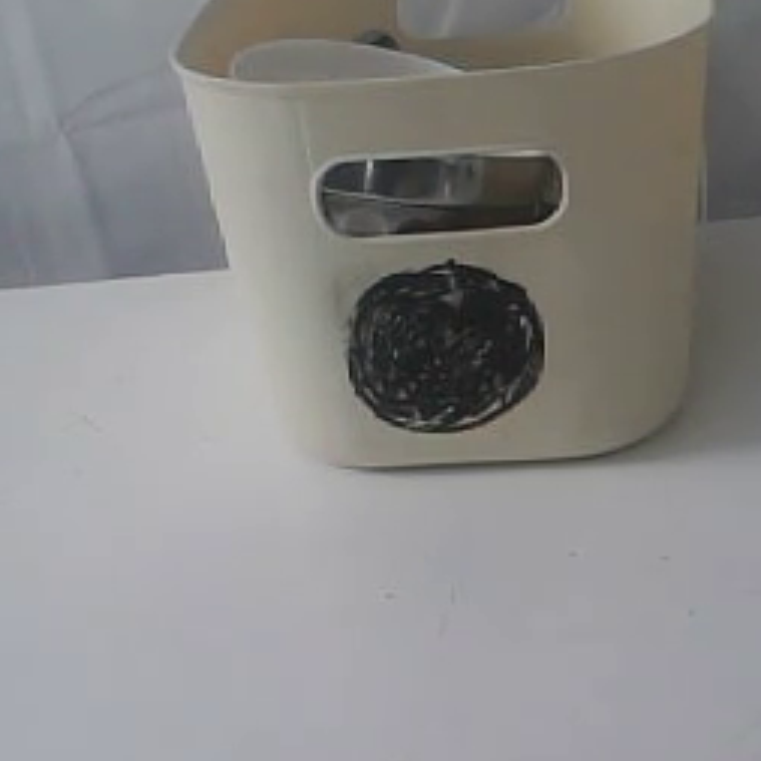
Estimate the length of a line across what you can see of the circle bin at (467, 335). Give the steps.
Actual size ~ 15.7 cm
Edge pixels: (217, 208), (700, 171)
Apparent size = sqrt((700 - 217)**2 + (208 - 171)**2) = 484 px
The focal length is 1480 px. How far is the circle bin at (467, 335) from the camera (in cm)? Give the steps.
Distance = focal length * actual size / apparent size = 1480 * 15.7 / 484 = 48.0 cm
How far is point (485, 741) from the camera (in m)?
0.402
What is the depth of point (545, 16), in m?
0.672
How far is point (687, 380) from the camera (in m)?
0.544
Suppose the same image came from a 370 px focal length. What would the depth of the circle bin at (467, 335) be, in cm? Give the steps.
Distance = focal length * actual size / apparent size = 370 * 15.7 / 484 = 12.0 cm
